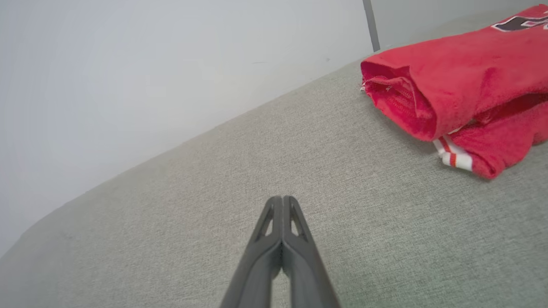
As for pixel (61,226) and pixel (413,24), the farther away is pixel (413,24).
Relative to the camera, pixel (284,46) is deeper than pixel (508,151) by 0.390 m.
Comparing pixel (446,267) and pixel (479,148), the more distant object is pixel (479,148).
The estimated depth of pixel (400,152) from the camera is 0.210 m.
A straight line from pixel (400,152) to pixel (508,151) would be 0.071 m long.
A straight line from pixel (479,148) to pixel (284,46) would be 0.466 m long.
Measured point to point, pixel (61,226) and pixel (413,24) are 0.819 m apart.
